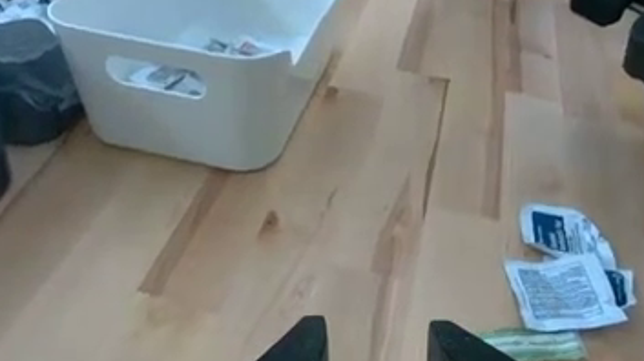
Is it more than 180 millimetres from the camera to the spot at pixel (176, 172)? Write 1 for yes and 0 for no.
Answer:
1
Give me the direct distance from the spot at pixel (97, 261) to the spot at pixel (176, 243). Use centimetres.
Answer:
4.1 centimetres.
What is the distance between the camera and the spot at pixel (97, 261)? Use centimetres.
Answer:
30.5 centimetres.
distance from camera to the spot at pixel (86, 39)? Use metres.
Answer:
0.323 metres.
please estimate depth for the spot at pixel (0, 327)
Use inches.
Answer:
10.7 inches.
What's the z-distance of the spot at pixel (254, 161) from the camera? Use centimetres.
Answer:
35.9 centimetres.
